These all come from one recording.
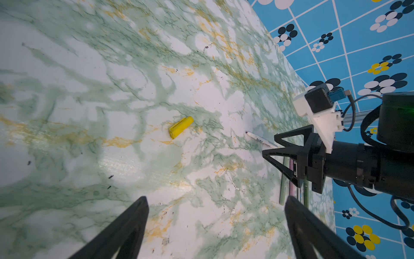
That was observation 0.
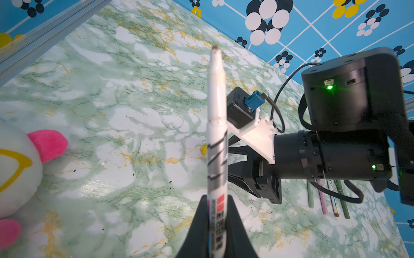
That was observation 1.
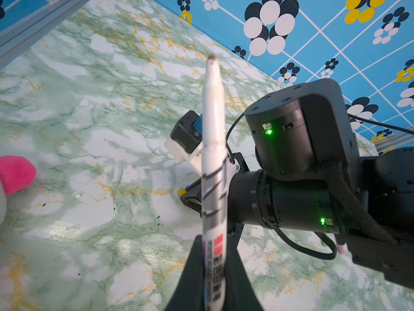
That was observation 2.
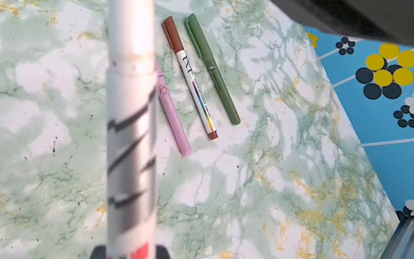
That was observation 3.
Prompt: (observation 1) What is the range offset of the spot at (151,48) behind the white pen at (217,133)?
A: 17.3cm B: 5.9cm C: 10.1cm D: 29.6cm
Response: D

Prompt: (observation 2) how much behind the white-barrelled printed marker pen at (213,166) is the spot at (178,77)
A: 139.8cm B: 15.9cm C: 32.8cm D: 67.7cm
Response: C

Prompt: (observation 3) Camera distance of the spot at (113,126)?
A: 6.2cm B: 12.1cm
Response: A

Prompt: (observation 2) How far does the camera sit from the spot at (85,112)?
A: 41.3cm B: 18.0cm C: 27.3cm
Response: C

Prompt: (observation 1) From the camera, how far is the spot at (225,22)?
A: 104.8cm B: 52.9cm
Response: B

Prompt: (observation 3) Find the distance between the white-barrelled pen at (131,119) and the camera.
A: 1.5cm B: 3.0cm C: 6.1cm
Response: C

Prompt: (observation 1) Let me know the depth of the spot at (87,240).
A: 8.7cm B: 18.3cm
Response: B

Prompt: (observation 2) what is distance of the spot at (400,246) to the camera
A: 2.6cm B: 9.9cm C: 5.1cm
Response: B

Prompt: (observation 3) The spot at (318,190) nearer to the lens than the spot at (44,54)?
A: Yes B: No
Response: B

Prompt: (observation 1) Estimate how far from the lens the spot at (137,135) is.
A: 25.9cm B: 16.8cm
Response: A

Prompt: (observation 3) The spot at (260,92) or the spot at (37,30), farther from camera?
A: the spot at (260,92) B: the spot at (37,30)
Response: A

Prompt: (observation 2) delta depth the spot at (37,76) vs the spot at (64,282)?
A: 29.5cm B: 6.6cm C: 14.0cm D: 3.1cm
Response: B

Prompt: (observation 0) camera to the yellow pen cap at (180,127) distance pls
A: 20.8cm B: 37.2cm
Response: A

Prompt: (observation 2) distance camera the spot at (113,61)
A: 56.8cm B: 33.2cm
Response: B

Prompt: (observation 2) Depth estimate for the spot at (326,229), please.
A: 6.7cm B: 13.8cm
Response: B

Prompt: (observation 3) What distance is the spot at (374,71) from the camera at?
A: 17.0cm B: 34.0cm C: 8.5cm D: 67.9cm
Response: D

